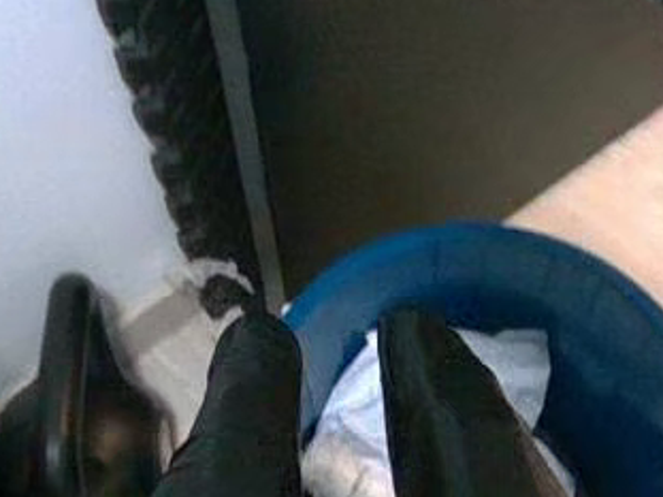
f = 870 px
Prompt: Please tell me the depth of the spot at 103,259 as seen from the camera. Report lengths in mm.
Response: 812 mm

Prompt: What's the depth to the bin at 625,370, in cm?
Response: 64.0 cm

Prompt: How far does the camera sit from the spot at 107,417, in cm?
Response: 75.1 cm

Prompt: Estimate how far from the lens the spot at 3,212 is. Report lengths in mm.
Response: 678 mm

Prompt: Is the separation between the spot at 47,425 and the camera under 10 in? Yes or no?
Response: no

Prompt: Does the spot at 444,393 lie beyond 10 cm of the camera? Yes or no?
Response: no

